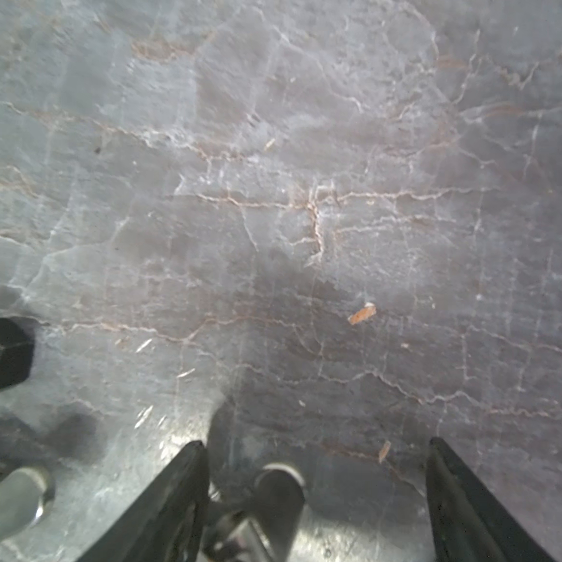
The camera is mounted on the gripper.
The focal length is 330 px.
The hand-frame displacement from the fingertips to the wing nut located at column 262, row 507 is 14mm to the left, 9mm down and 6mm back.
